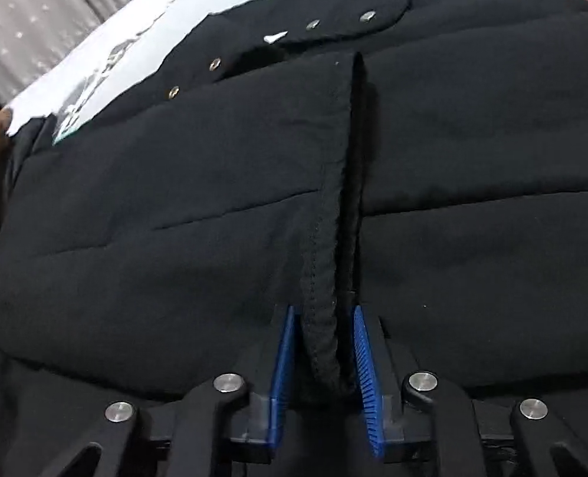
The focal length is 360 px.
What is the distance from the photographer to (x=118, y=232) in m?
0.18

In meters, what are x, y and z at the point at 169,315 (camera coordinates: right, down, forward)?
(-0.050, 0.031, 0.138)

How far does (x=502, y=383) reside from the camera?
9.5 cm

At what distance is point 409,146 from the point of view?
0.468 ft

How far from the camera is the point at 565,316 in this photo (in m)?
0.09

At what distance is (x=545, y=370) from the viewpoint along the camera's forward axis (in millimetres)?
87

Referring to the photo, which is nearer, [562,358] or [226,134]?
[562,358]

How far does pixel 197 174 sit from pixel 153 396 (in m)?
0.10

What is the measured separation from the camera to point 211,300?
0.434 feet

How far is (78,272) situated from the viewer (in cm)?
17.1

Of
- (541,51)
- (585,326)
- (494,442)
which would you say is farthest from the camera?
(541,51)

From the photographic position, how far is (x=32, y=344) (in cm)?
18.1

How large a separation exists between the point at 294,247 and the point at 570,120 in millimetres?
126

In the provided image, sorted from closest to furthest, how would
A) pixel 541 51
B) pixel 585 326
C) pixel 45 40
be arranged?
pixel 585 326, pixel 541 51, pixel 45 40

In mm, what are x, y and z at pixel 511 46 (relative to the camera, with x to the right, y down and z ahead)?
(109, -97, 140)

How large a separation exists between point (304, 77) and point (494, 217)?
10.8 cm

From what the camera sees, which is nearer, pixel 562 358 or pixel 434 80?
pixel 562 358

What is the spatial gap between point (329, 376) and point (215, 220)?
75 millimetres

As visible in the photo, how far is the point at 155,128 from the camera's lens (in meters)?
0.20

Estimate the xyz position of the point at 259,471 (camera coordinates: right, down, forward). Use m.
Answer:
(-0.016, 0.094, 0.123)

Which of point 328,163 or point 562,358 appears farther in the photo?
point 328,163

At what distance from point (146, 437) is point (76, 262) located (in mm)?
143

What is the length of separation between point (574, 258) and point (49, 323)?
0.25 metres
